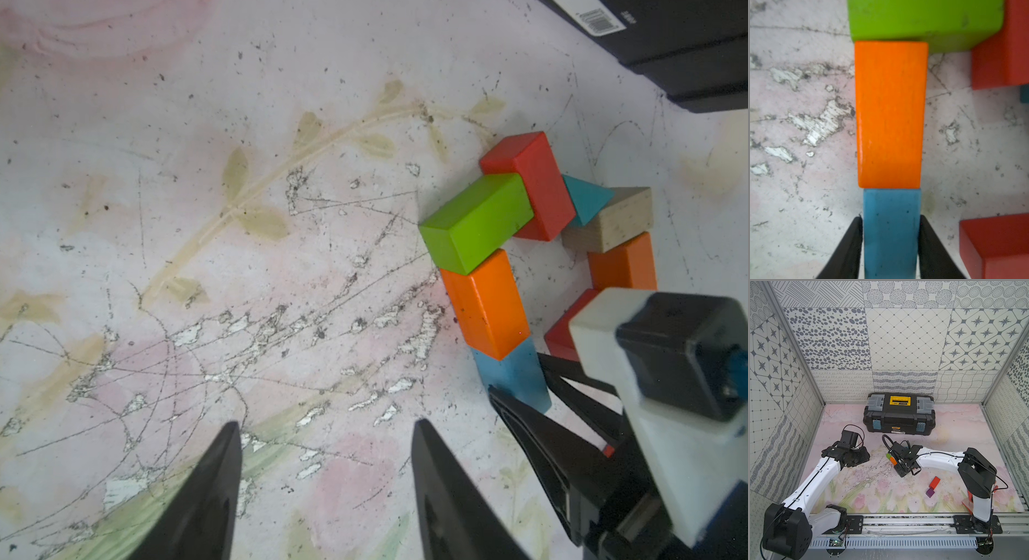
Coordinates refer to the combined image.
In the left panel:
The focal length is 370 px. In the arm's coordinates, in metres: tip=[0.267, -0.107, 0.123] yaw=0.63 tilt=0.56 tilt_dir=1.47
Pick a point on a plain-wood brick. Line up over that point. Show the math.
Plain-wood brick: pixel (617, 219)
Where the gripper would land: (247, 323)
Error right in the picture: about 0.252 m
Error up in the picture: about 0.050 m
Picture right, in the arm's axes = (cos(yaw), sin(yaw)) = (cos(0.63), sin(0.63)) = (0.808, 0.589)
Picture up, in the arm's axes = (-sin(yaw), cos(yaw)) = (-0.589, 0.808)
Move = error right * picture right + error up * picture up = 0.252 * (0.808, 0.589) + 0.050 * (-0.589, 0.808) = (0.174, 0.189) m
Target = tip + move = (0.267, -0.107) + (0.174, 0.189) = (0.441, 0.082) m
Distance to move = sqrt(0.174^2 + 0.189^2) = 0.257 m
Lined up before the move (within 0.02 m)? 0.257 >= 0.02, so no
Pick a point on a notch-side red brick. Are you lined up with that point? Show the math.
Notch-side red brick: pixel (535, 181)
Where the gripper would land: (247, 323)
Error right in the picture: about 0.169 m
Error up in the picture: about 0.072 m
Picture right, in the arm's axes = (cos(yaw), sin(yaw)) = (cos(0.63), sin(0.63)) = (0.808, 0.589)
Picture up, in the arm's axes = (-sin(yaw), cos(yaw)) = (-0.589, 0.808)
Move = error right * picture right + error up * picture up = 0.169 * (0.808, 0.589) + 0.072 * (-0.589, 0.808) = (0.094, 0.158) m
Target = tip + move = (0.267, -0.107) + (0.094, 0.158) = (0.361, 0.051) m
Distance to move = sqrt(0.094^2 + 0.158^2) = 0.184 m
Lined up (within 0.02 m)? 0.184 >= 0.02, so no
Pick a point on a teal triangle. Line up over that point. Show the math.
Teal triangle: pixel (586, 201)
Where the gripper would land: (247, 323)
Error right in the picture: about 0.217 m
Error up in the picture: about 0.061 m
Picture right, in the arm's axes = (cos(yaw), sin(yaw)) = (cos(0.63), sin(0.63)) = (0.808, 0.589)
Picture up, in the arm's axes = (-sin(yaw), cos(yaw)) = (-0.589, 0.808)
Move = error right * picture right + error up * picture up = 0.217 * (0.808, 0.589) + 0.061 * (-0.589, 0.808) = (0.139, 0.177) m
Target = tip + move = (0.267, -0.107) + (0.139, 0.177) = (0.406, 0.070) m
Distance to move = sqrt(0.139^2 + 0.177^2) = 0.225 m
Lined up before the move (within 0.02 m)? 0.225 >= 0.02, so no
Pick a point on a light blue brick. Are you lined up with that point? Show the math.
Light blue brick: pixel (511, 375)
Where the gripper would land: (247, 323)
Error right in the picture: about 0.160 m
Error up in the picture: about -0.042 m
Picture right, in the arm's axes = (cos(yaw), sin(yaw)) = (cos(0.63), sin(0.63)) = (0.808, 0.589)
Picture up, in the arm's axes = (-sin(yaw), cos(yaw)) = (-0.589, 0.808)
Move = error right * picture right + error up * picture up = 0.160 * (0.808, 0.589) + (-0.042) * (-0.589, 0.808) = (0.154, 0.060) m
Target = tip + move = (0.267, -0.107) + (0.154, 0.060) = (0.421, -0.047) m
Distance to move = sqrt(0.154^2 + 0.060^2) = 0.165 m
Lined up (within 0.02 m)? 0.165 >= 0.02, so no
